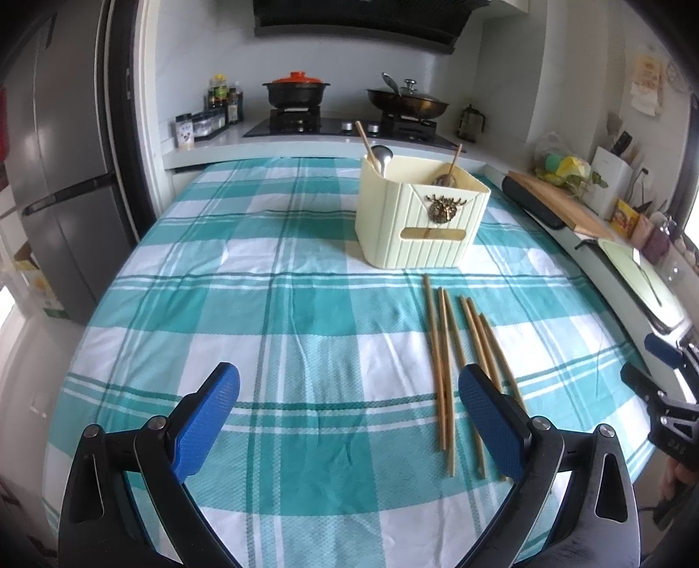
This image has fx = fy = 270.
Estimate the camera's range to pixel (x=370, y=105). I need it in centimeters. Roughly 105.0cm.
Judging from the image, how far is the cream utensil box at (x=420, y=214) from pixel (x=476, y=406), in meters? Roughly 0.255m.
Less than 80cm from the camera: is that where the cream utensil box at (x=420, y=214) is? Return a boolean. True
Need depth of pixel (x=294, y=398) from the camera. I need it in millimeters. Roughly 218mm.
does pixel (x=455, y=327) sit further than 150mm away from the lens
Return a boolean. True
